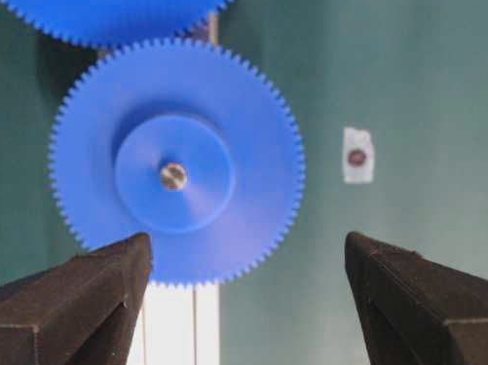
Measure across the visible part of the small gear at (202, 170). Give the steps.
Actual span ≈ 12.7 cm
Endpoints: (63, 104), (295, 215)
Apparent span = √((295 − 63)² + (215 − 104)²) = 257 px
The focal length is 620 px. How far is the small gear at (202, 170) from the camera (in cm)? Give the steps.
Distance = focal length × actual span / apparent span = 620 × 12.7 / 257 = 30.6 cm
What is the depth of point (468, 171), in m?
0.382
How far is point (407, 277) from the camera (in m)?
0.120
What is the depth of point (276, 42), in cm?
36.1
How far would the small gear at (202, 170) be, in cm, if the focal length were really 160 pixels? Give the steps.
Distance = focal length × actual span / apparent span = 160 × 12.7 / 257 = 7.9 cm
